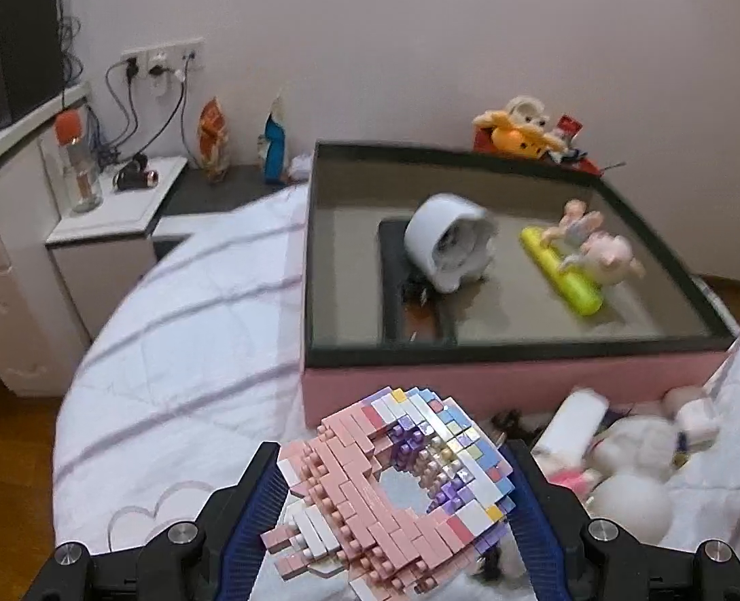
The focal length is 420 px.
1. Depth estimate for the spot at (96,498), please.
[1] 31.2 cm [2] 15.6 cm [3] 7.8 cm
[2]
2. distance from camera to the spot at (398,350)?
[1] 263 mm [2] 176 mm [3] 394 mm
[2]
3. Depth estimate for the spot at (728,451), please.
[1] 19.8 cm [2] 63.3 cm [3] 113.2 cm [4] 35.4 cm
[1]
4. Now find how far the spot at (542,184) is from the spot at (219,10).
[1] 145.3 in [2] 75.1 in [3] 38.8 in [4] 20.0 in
[3]
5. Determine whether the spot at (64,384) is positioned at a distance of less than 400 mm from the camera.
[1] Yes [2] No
[2]
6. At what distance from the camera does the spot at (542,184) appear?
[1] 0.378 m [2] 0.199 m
[1]
